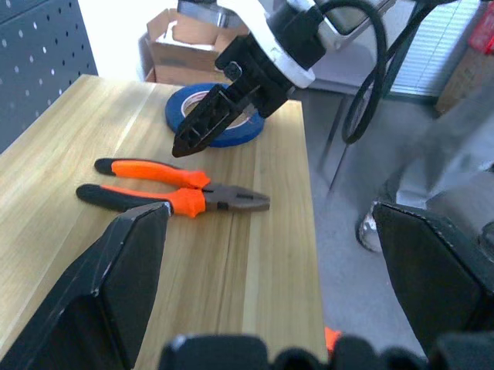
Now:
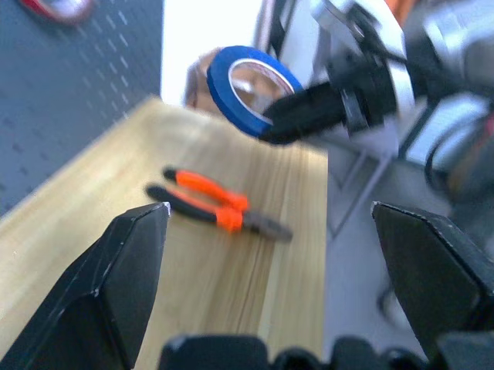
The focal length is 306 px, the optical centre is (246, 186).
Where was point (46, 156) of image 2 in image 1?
out of view
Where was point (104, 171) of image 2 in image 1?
[27, 178]
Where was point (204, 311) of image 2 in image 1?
[170, 326]
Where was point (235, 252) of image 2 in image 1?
[201, 241]
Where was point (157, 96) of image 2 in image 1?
[93, 76]
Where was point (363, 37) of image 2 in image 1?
out of view
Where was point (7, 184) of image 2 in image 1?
out of view
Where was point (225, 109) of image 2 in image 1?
moved
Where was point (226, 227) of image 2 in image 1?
[186, 214]
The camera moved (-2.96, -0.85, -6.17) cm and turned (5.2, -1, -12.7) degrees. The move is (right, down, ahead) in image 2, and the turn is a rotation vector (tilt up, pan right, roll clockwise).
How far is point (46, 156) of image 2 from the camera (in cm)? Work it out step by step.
Same point in image 1: out of view, so can't triangulate
Depth by eye ≈ 29.1 cm
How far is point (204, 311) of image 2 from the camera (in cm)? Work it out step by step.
Same point in image 1: (170, 326)
Lens distortion: small
With the camera's turn undone = (170, 326) rotated by (-5.2, 1, 12.7) degrees = (139, 339)
Disparity in x = 139 − 204 = -65 px
Pixels from centre = 139 − 246 = -107 px
Depth = (focal length × move right − pixels from centre × move ahead) / disparity = (306 × (-2.96) − (-107) × (-6.17)) / (-65) = (-905.76 − 660.19) / (-65) = -1565.95 / (-65) = 24.1 cm
